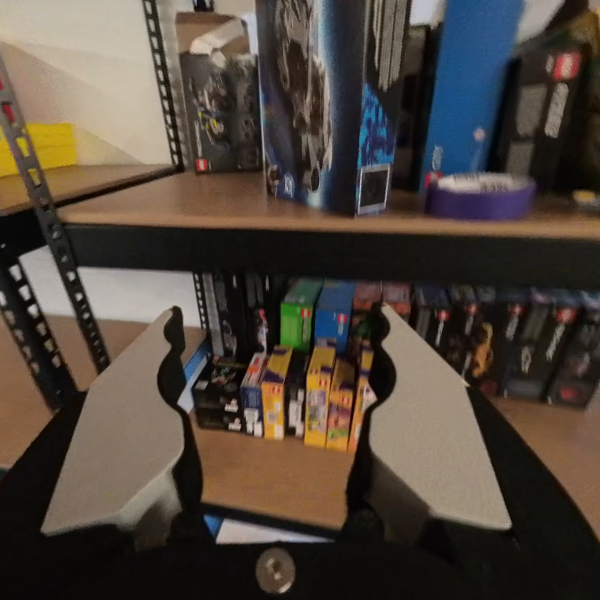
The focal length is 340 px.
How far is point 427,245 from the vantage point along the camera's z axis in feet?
1.151

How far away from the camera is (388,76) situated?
12.78 inches

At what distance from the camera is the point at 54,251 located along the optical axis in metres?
0.418

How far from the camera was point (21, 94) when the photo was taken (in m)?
0.943

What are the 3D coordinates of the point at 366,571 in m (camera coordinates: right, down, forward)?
(0.010, 0.040, 0.047)

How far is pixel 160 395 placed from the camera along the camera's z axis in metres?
0.083

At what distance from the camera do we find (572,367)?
2.612 feet

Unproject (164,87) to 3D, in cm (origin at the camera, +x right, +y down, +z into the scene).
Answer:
(-33.5, -50.9, 87.1)

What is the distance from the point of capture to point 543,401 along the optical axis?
2.789ft

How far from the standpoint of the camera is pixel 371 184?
0.358 meters

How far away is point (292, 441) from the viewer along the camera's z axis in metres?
0.727
